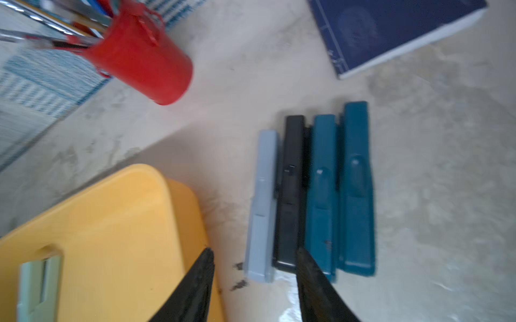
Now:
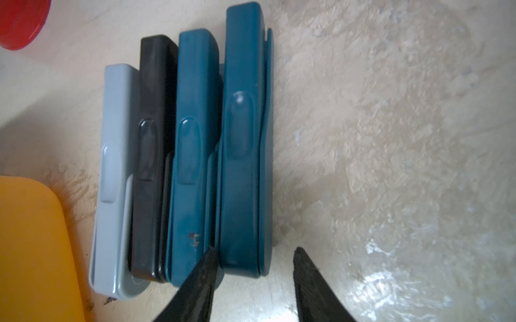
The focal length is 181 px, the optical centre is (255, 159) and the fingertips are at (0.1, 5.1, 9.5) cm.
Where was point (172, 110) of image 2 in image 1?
[306, 161]
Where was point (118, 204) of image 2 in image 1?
[268, 218]
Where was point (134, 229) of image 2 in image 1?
[280, 235]
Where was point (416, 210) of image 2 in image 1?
[486, 241]
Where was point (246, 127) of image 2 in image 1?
[362, 177]
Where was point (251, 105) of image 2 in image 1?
[366, 164]
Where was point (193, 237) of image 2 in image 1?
[328, 243]
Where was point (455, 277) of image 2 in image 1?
out of view
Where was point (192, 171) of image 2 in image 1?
[326, 201]
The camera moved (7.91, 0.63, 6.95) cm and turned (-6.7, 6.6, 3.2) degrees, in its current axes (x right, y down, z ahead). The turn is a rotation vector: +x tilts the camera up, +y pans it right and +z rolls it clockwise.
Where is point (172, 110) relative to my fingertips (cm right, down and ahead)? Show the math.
Match in image 1: (306, 161)
Lens distortion: small
With the camera's turn undone = (306, 161) rotated by (6.7, -6.6, -3.2) degrees = (284, 138)
Disparity in x = 284 - 172 = 112 px
Pixels from centre = 284 - 255 = 29 px
Depth = (focal length × move right - pixels from centre × move ahead) / disparity = (181 × 7.91 - 29 × 6.95) / 112 = (1431.71 - 201.55) / 112 = 1230.16 / 112 = 11.0 cm
Right of the camera ≈ -5.0 cm
Down from the camera ≈ -2.8 cm
From the fingertips = (right, down, depth) - fingertips = (-5.0, -2.8, 11.0) - (0.1, 5.1, 9.5) = (-5.1, -7.9, 1.5) cm
Between the fingers? no
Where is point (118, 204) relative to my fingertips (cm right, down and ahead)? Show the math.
Match in image 1: (268, 218)
Lens distortion: small
With the camera's turn undone = (268, 218) rotated by (6.7, -6.6, -3.2) degrees = (250, 195)
Disparity in x = 250 - 118 = 132 px
Pixels from centre = 250 - 255 = -5 px
Depth = (focal length × move right - pixels from centre × move ahead) / disparity = (181 × 7.91 - (-5) × 6.95) / 132 = (1431.71 - (-34.75)) / 132 = 1466.46 / 132 = 11.1 cm
Right of the camera ≈ -8.4 cm
Down from the camera ≈ 2.6 cm
From the fingertips = (right, down, depth) - fingertips = (-8.4, 2.6, 11.1) - (0.1, 5.1, 9.5) = (-8.5, -2.5, 1.6) cm
Between the fingers? no
